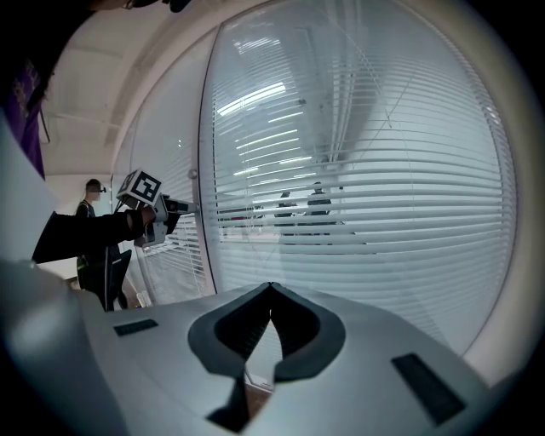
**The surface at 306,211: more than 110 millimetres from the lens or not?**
yes

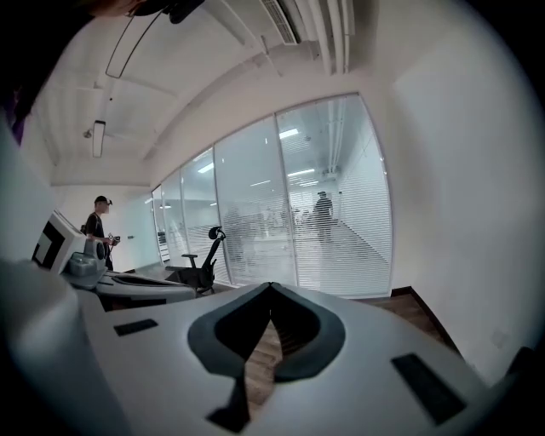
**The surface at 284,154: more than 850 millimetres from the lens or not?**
yes

